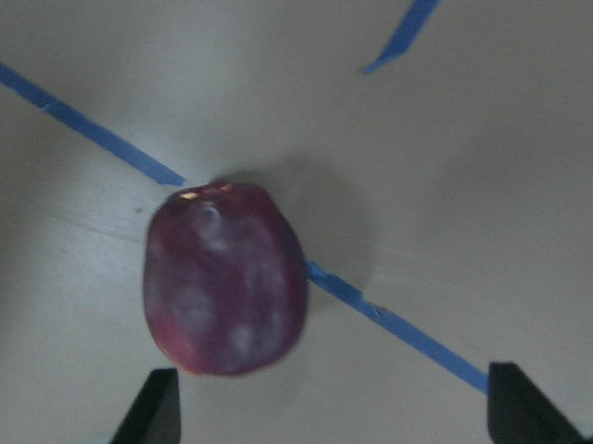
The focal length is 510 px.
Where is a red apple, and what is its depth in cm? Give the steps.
Pixel: (226, 282)
Edge pixels: (144, 278), (306, 278)
Apparent size = 306 - 144 = 162 px
Actual size: about 7.2 cm
Depth = focal length * actual size / apparent size = 510 * 7.2 / 162 = 22.7 cm
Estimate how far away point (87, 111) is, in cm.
26.6
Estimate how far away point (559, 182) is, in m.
0.24
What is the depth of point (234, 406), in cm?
28.6
